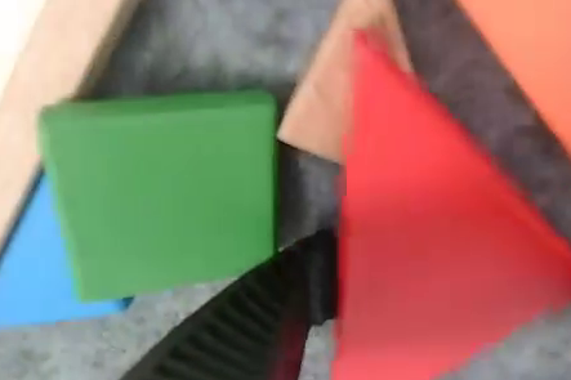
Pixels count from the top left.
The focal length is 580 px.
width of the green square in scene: 1.4 inches
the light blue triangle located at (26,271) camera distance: 4.4 inches
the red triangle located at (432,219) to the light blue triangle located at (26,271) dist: 3.0 inches
